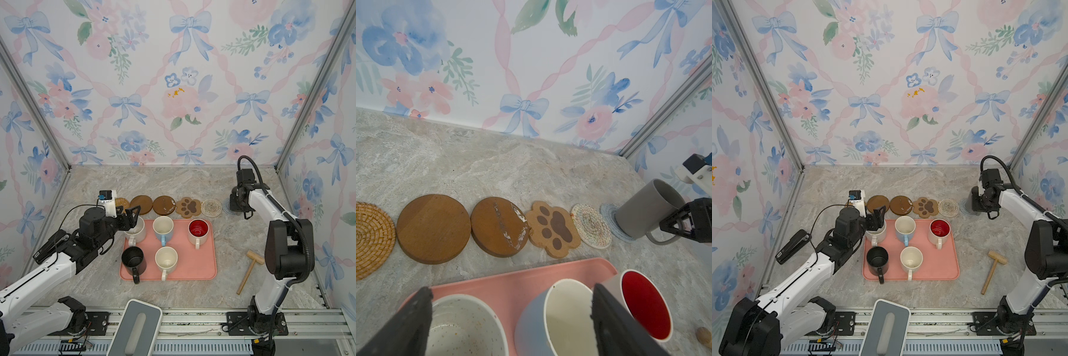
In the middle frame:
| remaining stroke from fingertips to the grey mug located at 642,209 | 0.298 metres |
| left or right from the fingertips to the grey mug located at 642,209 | right |
